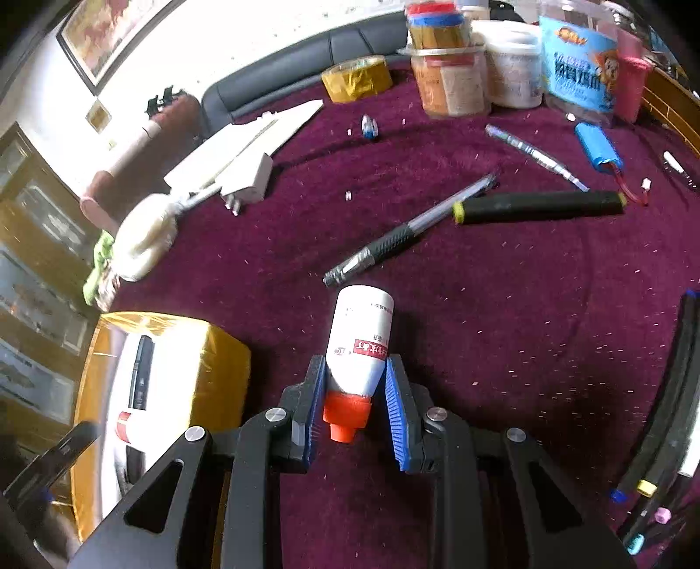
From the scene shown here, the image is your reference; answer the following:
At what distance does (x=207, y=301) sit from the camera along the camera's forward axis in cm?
20.8

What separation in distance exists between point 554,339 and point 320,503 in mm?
149

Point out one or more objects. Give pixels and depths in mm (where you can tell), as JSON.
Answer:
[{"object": "white bottle", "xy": [360, 339], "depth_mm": 105}, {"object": "clear pen", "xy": [407, 230]}, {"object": "black marker", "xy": [540, 205], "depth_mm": 139}, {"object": "maroon cloth", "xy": [503, 306], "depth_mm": 129}]

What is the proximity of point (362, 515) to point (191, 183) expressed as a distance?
443 millimetres

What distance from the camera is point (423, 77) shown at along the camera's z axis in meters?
0.200

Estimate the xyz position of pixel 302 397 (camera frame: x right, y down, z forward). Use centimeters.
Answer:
(-1.6, 3.4, 8.4)

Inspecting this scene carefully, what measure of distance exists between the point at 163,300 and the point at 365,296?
0.797ft

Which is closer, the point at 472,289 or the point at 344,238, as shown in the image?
the point at 472,289

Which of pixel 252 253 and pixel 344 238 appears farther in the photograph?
pixel 252 253

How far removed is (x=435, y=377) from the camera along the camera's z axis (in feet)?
0.412

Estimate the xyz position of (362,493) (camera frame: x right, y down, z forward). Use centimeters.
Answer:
(0.5, 9.8, 10.7)

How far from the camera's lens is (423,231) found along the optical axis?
6.68 inches

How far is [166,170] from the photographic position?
1048 millimetres

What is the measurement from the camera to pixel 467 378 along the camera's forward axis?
0.119m

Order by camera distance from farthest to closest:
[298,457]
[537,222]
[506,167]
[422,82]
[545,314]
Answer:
[422,82]
[506,167]
[537,222]
[545,314]
[298,457]

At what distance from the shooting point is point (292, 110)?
37.0cm

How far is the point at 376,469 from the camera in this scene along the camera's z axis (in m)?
0.112

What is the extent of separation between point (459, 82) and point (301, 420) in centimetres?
29.9
